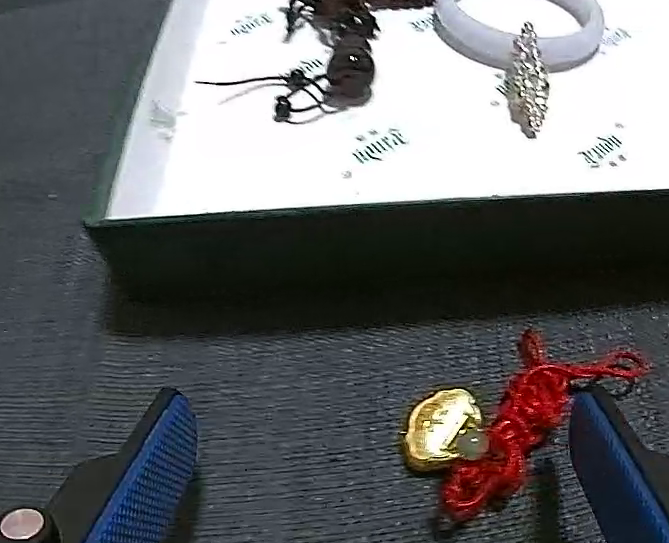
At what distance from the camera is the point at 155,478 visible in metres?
0.100

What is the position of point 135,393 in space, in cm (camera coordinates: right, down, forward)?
(-5.0, 3.1, 14.7)

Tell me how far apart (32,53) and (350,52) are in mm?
152

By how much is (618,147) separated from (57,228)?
0.182 meters

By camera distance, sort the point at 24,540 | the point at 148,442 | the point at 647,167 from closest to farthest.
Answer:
the point at 24,540 → the point at 148,442 → the point at 647,167

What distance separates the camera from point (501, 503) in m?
0.126

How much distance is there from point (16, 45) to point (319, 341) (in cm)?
21.5

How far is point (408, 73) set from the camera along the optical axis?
0.687 feet

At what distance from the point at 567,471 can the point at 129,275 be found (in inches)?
4.53

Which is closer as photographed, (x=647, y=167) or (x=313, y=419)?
(x=313, y=419)

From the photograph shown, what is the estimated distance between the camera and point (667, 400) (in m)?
0.134

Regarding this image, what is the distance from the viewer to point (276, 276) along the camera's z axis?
0.493 feet

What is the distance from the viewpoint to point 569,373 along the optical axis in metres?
0.135

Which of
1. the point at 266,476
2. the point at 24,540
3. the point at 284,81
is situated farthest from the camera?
the point at 284,81

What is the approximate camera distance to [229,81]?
0.699ft

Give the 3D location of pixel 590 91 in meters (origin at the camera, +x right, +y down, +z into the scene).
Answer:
(0.091, -0.064, 0.200)

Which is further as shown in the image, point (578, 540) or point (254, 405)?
point (254, 405)

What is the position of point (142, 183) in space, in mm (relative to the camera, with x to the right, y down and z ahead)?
(-55, -25, 169)

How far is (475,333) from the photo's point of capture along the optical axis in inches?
5.92

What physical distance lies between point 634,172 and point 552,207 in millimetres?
67

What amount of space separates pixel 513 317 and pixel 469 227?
3.1 centimetres

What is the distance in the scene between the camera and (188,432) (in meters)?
0.119

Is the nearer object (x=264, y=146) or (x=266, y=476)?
(x=266, y=476)
